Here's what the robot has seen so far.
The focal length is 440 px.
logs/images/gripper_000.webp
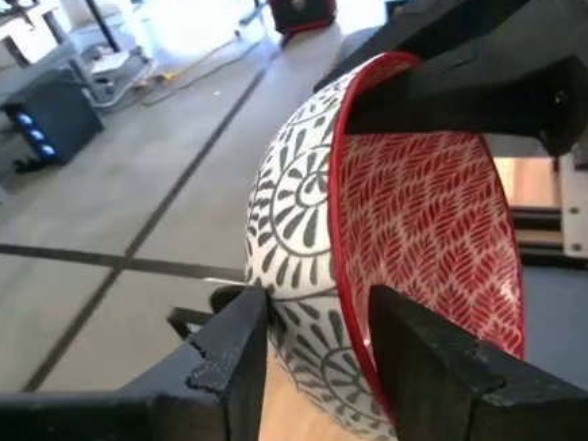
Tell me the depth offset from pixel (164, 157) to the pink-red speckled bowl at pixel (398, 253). -250 centimeters
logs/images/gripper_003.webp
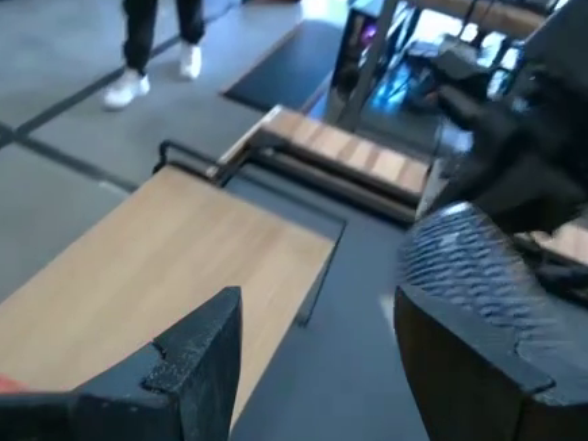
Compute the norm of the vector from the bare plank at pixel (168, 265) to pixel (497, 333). 33 centimeters
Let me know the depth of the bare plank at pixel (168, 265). 37 centimeters
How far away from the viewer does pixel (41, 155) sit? 181 centimeters
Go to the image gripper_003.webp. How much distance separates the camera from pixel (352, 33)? 257 centimeters
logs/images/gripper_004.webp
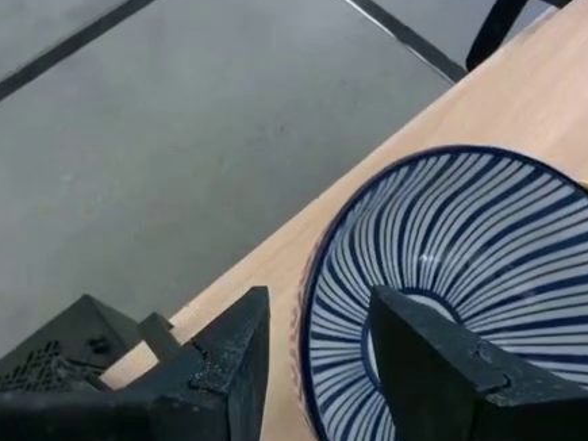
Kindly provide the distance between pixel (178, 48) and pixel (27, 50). 52 centimeters
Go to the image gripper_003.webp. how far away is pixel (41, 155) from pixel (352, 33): 179 centimeters
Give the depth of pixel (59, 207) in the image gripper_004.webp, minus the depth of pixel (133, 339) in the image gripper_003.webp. 93 centimeters
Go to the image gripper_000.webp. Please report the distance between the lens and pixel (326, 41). 330 centimeters
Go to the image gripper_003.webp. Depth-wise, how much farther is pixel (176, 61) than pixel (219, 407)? 253 centimeters
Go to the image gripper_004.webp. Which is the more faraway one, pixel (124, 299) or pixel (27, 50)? pixel (27, 50)
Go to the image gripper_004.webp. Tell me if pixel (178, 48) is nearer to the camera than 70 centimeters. no
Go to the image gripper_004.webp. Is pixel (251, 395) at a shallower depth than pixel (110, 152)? yes
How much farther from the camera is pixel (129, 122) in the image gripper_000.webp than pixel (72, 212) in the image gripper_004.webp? 199 centimeters
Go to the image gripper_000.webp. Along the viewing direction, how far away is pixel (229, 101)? 300 centimeters
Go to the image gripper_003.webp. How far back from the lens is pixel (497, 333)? 8 centimeters
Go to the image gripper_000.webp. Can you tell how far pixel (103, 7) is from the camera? 422 centimeters
